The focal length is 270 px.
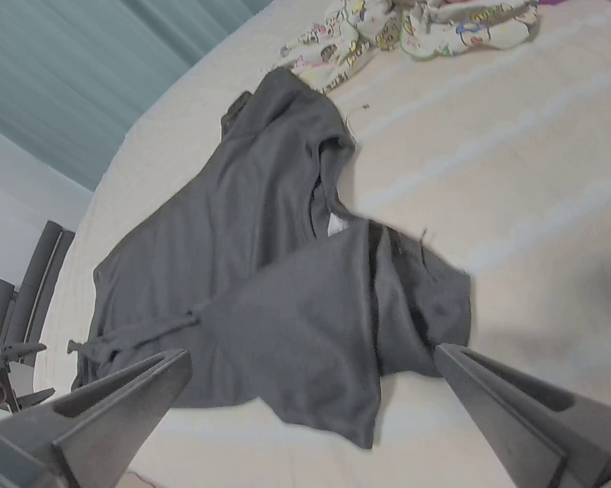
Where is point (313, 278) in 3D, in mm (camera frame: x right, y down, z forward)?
(5, 23, 178)

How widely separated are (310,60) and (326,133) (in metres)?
0.154

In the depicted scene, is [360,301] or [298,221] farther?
[298,221]

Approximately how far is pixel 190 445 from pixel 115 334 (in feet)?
0.757

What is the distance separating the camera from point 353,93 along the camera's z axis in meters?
0.281

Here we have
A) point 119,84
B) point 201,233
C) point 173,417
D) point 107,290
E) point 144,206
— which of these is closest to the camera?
point 173,417

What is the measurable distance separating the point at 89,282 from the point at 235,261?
1.888ft

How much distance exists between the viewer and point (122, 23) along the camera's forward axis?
1.027 m

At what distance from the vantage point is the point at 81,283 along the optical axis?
0.609 metres

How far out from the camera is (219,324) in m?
0.217

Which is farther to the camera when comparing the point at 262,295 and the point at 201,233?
the point at 201,233

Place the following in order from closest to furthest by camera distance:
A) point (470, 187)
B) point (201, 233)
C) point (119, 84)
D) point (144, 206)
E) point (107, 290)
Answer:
point (470, 187), point (201, 233), point (107, 290), point (144, 206), point (119, 84)

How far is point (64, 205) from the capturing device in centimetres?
187.8

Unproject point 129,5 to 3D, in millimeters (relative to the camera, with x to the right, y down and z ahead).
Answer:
(-978, -1279, 949)

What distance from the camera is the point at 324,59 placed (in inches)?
11.97

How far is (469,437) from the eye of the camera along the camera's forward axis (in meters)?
0.112

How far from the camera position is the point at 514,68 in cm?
17.1

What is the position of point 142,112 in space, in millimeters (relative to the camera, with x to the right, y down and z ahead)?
(-1157, -907, 1565)

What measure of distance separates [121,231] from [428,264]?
645 mm

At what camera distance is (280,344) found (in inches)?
7.11

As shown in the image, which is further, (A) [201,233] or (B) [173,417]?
(A) [201,233]

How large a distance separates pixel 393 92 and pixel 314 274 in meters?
0.208

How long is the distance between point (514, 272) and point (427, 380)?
3.14 inches
